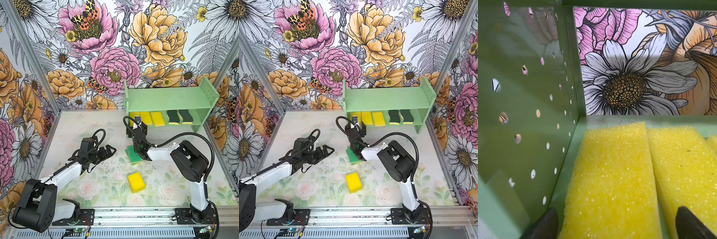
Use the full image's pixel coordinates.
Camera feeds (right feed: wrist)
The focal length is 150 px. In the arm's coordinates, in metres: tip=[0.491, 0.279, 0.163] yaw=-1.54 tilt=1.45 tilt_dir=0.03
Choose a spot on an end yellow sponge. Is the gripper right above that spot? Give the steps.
End yellow sponge: pixel (611, 173)
Going straight down, the gripper lands at: (615, 215)
Offset right in the image ~ -0.003 m
Offset up in the image ~ 0.030 m
Image right, in the arm's axes = (cos(yaw), sin(yaw)) = (cos(-1.54), sin(-1.54)) = (0.031, -1.000)
Image up, in the arm's axes = (-sin(yaw), cos(yaw)) = (1.000, 0.031)
Move = offset right * image right + offset up * image up = -0.003 * (0.031, -1.000) + 0.030 * (1.000, 0.031) = (0.030, 0.004) m
Target = tip + move = (0.491, 0.279) + (0.030, 0.004) = (0.521, 0.283) m
Length of the move = sqrt(0.030**2 + 0.004**2) = 0.030 m
Lined up (within 0.02 m)? 0.030 >= 0.02, so no
